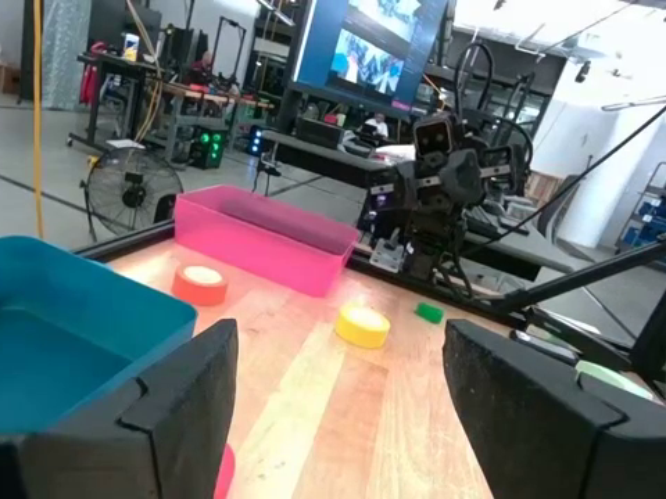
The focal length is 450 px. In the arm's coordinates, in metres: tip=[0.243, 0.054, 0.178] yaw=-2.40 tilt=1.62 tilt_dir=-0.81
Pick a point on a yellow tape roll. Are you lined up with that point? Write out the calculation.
Yellow tape roll: at (364, 329)
Where the gripper would land if lowered vertically: below the image
Offset right in the image ≈ 0.113 m
Offset up in the image ≈ 0.365 m
Image right, in the arm's axes = (cos(yaw), sin(yaw)) = (cos(-2.40), sin(-2.40)) = (-0.737, -0.675)
Image up, in the arm's axes = (-sin(yaw), cos(yaw)) = (0.675, -0.737)
Move = offset right × image right + offset up × image up = 0.113 × (-0.737, -0.675) + 0.365 × (0.675, -0.737) = (0.163, -0.345) m
Goal = tip + move = (0.243, 0.054) + (0.163, -0.345) = (0.406, -0.291) m
Distance to move = √(0.163² + (-0.345)²) = 0.382 m
Lined up (within 0.02 m)? 0.382 ≥ 0.02, so no
